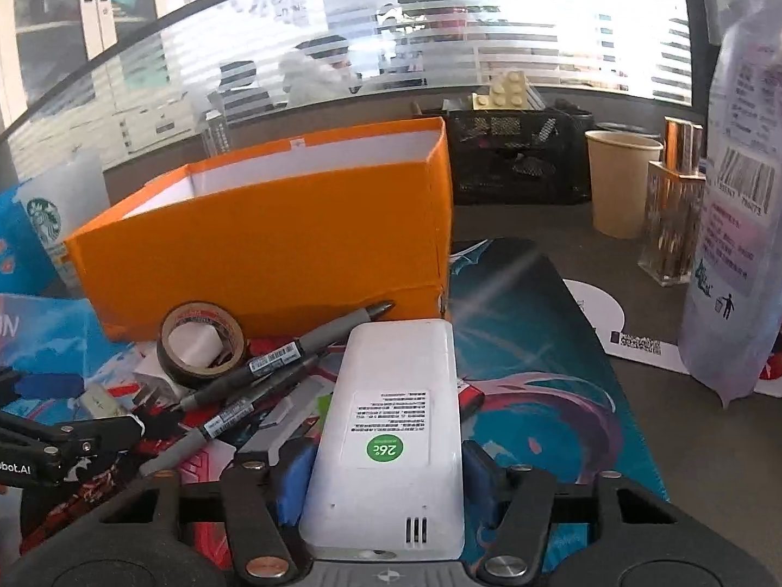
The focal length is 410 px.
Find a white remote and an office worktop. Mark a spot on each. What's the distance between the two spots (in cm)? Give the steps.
White remote: pixel (394, 415), depth: about 13.4 cm
Office worktop: pixel (699, 480), depth: about 13.4 cm
Difference in the image plane: about 14.1 cm
Depth difference = 13.4 - 13.4 = 0.0 cm
Distance = sqrt(difference in the image plane^2 + depth difference^2) = sqrt(14.1^2 + 0.0^2) = 14.1 cm
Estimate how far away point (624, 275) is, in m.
0.272
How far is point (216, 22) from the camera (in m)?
0.397
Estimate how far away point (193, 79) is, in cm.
45.7
